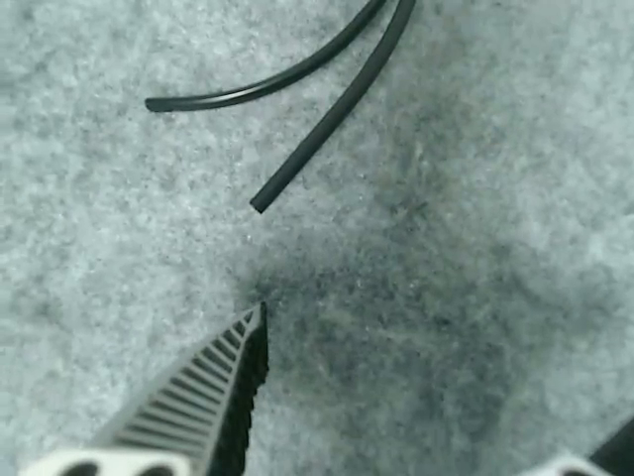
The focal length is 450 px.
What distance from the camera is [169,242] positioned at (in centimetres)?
12.4

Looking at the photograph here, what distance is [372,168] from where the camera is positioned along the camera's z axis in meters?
0.13

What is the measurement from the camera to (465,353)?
13.1cm

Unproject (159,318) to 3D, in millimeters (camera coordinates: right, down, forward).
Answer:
(-43, 22, 124)

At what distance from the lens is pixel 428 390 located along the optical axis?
13.0cm

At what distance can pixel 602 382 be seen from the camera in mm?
134

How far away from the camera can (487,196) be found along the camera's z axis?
0.13 m

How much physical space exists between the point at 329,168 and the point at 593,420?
0.357 ft

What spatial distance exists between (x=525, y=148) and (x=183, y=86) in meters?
0.10

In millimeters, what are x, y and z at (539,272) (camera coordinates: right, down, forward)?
(67, 10, 133)

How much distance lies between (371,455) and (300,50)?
0.385ft

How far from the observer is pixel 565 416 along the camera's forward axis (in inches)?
5.22

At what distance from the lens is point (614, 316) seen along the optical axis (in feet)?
0.44

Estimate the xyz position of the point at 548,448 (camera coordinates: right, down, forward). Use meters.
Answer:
(0.069, 0.062, 0.132)

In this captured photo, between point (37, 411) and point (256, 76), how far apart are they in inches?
4.31

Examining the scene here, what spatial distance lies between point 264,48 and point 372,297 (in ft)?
0.25

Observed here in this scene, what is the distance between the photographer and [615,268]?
0.14 m

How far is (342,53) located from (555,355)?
108 millimetres
